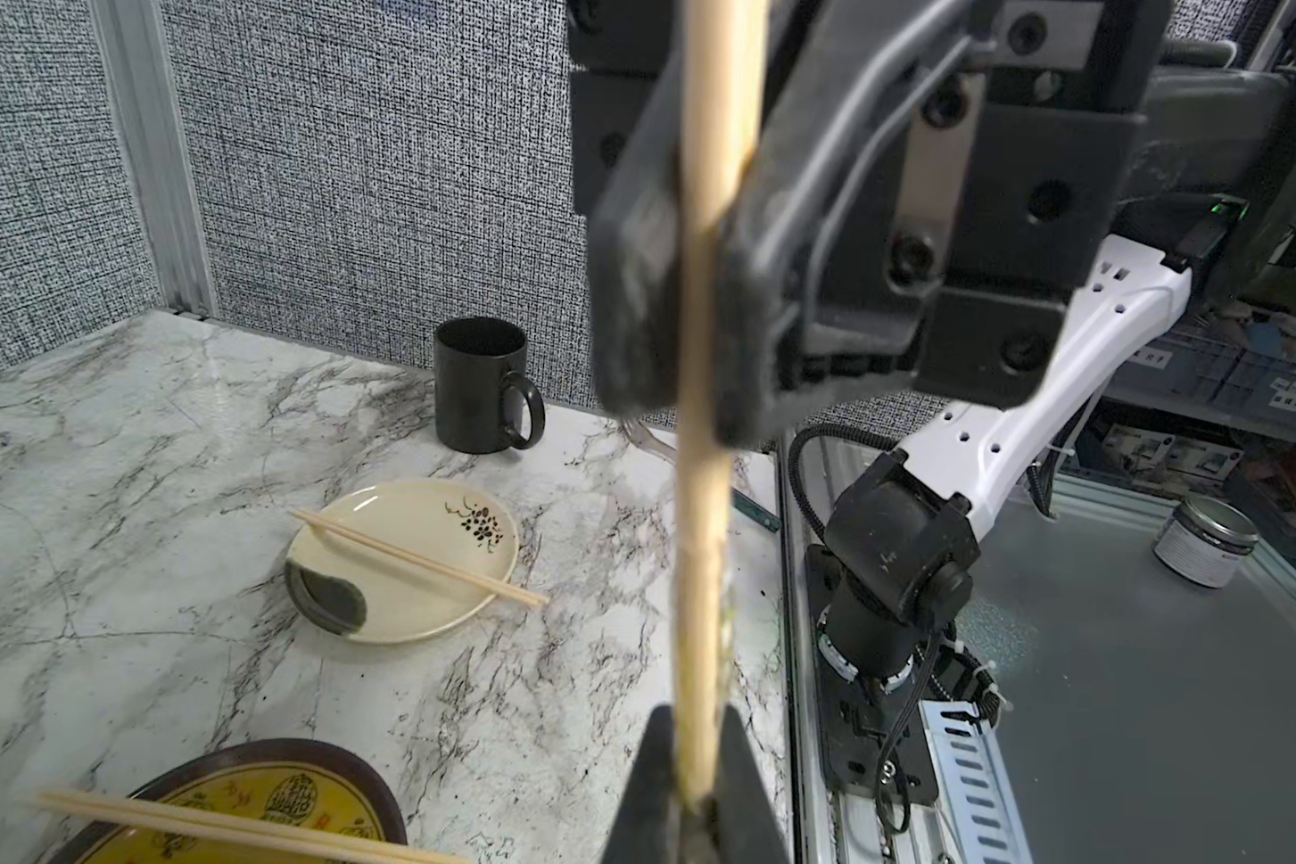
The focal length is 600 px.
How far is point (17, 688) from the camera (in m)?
0.313
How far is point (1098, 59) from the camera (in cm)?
9.3
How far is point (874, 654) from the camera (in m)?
0.397
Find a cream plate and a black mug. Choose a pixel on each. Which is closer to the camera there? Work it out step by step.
Cream plate: pixel (408, 582), depth ≈ 40.7 cm
Black mug: pixel (481, 383), depth ≈ 51.1 cm
Comparison: 40.7 < 51.1
Answer: cream plate
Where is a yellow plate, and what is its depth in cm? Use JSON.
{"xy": [222, 851], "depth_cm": 27.1}
